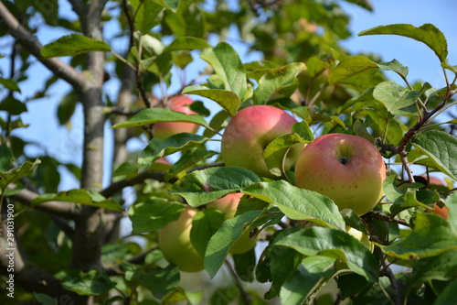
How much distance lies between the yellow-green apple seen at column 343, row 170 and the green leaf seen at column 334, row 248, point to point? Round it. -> 0.11 meters
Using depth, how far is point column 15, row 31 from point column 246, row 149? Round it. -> 0.40 meters
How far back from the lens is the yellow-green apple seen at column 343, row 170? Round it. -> 0.65 meters
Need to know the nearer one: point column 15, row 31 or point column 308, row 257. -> Point column 308, row 257
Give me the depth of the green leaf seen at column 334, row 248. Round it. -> 0.57 meters
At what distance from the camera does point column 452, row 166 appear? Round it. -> 0.66 meters
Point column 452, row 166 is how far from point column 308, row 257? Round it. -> 0.17 meters
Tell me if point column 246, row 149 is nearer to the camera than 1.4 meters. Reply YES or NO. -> YES
